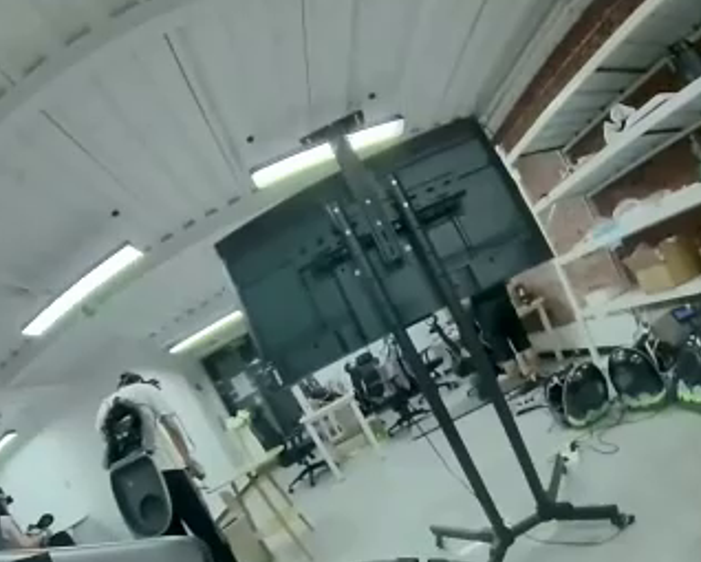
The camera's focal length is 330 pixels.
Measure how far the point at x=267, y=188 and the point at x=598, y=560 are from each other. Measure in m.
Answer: 3.4 m
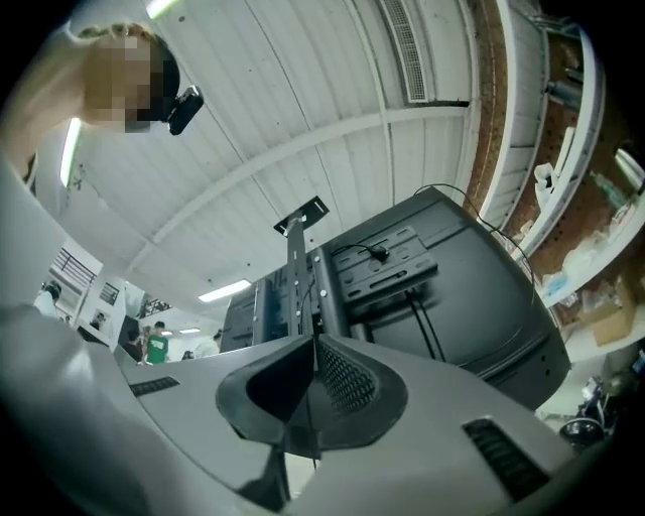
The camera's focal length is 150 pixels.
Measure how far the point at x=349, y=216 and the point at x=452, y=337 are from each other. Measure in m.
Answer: 1.9 m
